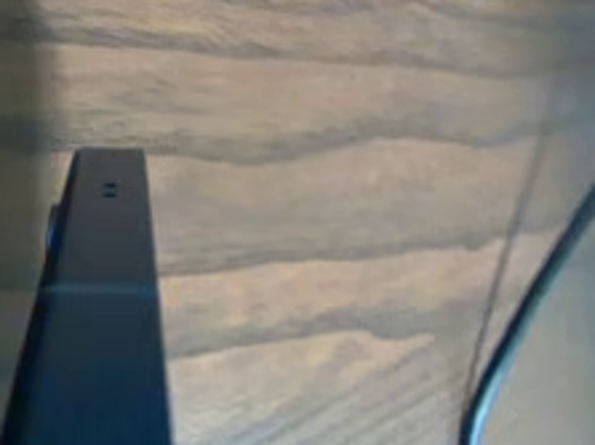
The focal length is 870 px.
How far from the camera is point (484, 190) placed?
23.2 cm

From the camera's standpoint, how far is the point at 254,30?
13.7 centimetres

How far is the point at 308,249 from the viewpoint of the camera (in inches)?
6.52

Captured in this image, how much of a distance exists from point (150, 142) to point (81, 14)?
0.90 inches

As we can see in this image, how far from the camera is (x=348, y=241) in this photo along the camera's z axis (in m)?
0.178

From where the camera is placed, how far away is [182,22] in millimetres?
122

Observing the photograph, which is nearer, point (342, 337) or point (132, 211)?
point (132, 211)

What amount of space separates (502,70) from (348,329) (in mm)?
81

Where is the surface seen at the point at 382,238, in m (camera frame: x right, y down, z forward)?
(0.017, 0.003, 0.190)

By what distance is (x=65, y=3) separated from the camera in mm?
103

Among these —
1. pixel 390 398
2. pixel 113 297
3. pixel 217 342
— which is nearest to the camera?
pixel 113 297

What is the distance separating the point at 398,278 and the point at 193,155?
0.268 feet

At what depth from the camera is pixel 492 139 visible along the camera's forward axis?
22.9 cm

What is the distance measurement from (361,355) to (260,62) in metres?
0.078

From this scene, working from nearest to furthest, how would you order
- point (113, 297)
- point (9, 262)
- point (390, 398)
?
point (113, 297), point (9, 262), point (390, 398)

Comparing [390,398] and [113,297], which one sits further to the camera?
[390,398]

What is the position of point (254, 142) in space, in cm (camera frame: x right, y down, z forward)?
(-0.7, -1.3, 14.3)

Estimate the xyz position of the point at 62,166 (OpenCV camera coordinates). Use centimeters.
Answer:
(-3.0, -0.7, 10.8)

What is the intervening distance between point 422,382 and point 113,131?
13.3cm

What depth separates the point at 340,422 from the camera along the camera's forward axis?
0.629 feet

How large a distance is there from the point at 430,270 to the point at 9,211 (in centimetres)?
13.1

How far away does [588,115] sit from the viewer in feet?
0.947

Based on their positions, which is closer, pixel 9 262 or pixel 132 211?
pixel 132 211
